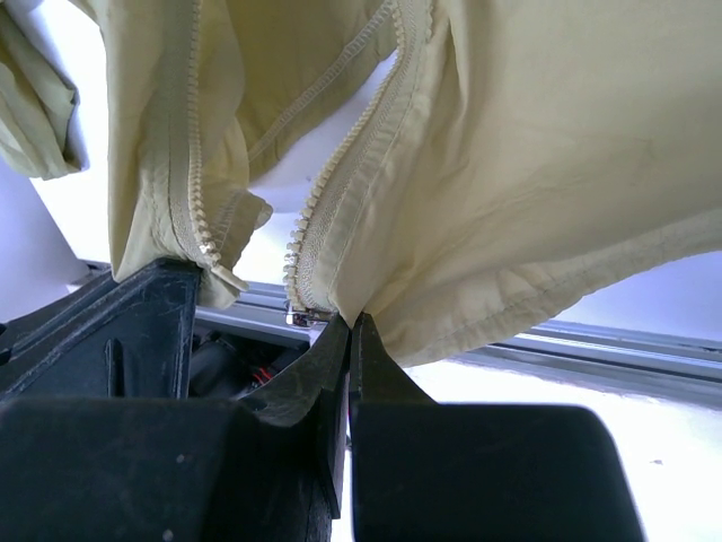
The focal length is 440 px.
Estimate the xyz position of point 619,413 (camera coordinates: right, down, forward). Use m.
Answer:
(0.136, 0.080, 0.239)

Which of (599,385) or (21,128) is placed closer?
(599,385)

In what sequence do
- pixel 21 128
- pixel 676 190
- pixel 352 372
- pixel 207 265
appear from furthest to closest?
pixel 21 128, pixel 676 190, pixel 207 265, pixel 352 372

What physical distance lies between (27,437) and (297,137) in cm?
23.9

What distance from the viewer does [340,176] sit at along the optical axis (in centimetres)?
15.9

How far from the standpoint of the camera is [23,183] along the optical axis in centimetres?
49.8

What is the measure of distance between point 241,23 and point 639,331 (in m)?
0.26

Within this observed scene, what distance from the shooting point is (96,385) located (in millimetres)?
154

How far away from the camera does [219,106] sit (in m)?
0.18

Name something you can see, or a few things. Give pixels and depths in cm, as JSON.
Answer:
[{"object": "metal rail", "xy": [632, 344], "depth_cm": 22.4}]

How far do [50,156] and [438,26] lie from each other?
1.131 ft

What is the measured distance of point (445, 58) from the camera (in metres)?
0.18

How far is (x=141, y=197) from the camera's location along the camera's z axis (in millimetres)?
149

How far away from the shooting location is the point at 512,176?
190mm

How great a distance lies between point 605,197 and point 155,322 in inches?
6.92

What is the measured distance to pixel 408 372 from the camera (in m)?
0.31

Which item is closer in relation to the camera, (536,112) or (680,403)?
(536,112)

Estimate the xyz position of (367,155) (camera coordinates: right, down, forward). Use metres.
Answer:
(-0.001, -0.042, 0.165)
